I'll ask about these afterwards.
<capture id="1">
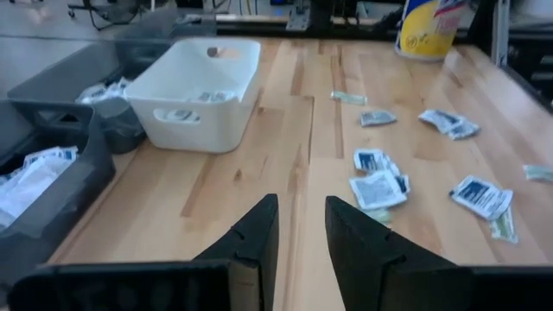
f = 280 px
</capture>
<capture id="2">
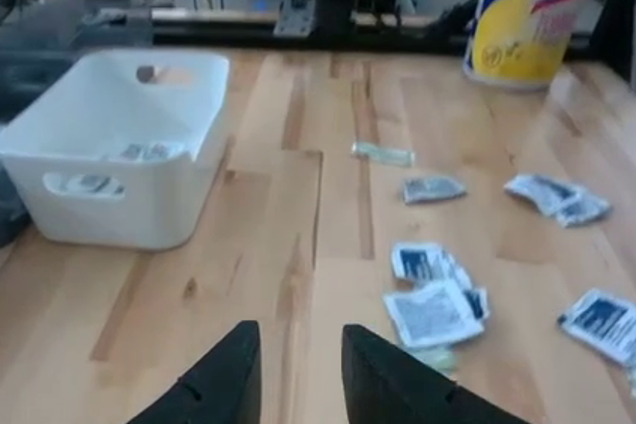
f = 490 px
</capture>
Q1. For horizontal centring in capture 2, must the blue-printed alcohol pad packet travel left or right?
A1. Left

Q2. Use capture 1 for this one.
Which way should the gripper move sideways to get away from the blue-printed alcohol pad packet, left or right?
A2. Left

